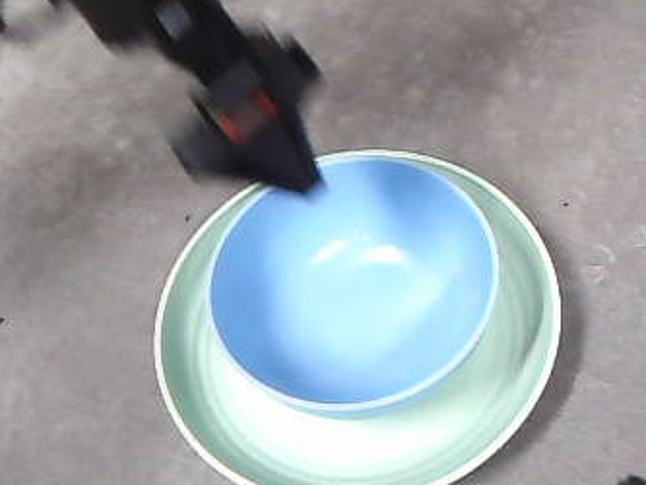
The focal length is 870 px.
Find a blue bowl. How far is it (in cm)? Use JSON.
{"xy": [352, 291], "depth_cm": 46.3}
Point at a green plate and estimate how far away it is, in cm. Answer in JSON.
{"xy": [288, 454], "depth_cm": 42.5}
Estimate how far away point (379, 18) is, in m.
0.562
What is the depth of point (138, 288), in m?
0.495
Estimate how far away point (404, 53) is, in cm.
54.3
